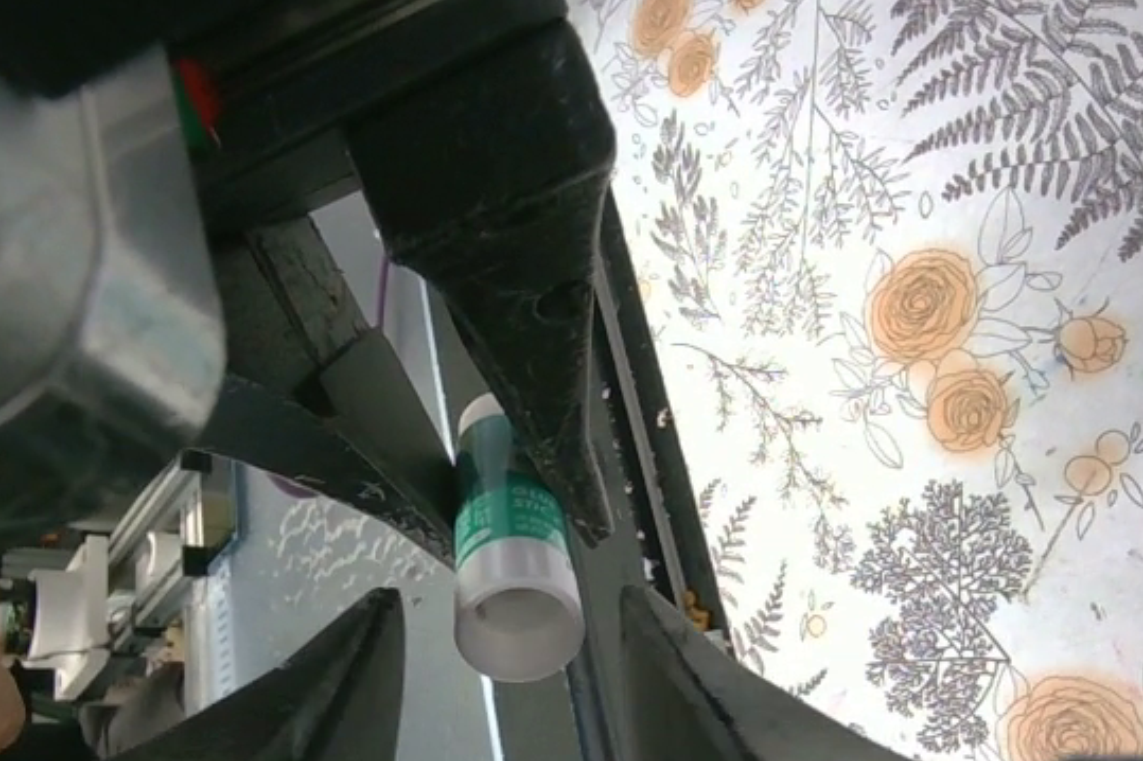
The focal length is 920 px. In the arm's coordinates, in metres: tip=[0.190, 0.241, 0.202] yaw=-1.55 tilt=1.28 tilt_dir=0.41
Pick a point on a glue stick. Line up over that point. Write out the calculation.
Glue stick: pixel (516, 573)
Where the gripper would land: (1051, 641)
Error right in the image ~ 0.012 m (as if seen from straight overhead; perspective puts the point's pixel left of the landing spot)
Error up in the image ~ 0.004 m
Image right, in the arm's axes = (cos(yaw), sin(yaw)) = (cos(-1.55), sin(-1.55)) = (0.021, -1.000)
Image up, in the arm's axes = (-sin(yaw), cos(yaw)) = (1.000, 0.021)
Move = error right * image right + error up * image up = 0.012 * (0.021, -1.000) + 0.004 * (1.000, 0.021) = (0.004, -0.012) m
New position = tip + move = (0.190, 0.241) + (0.004, -0.012) = (0.194, 0.229) m
Distance to move = sqrt(0.004**2 + (-0.012)**2) = 0.013 m
Lined up before moving (within 0.02 m)? 0.013 < 0.02, so yes
